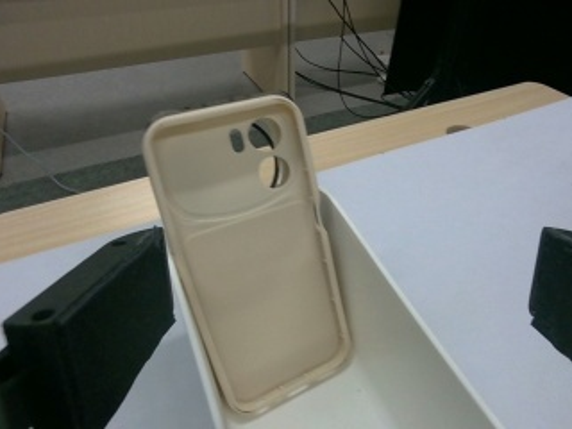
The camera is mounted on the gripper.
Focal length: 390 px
What's the span of the beige case along its longest direction (cm)? Just the number.
17.2
Width of the beige case please. Answer in cm. Just the number.
8.3
Along the viewing direction, how far away is the beige case (cm)? Just the number.
20.3
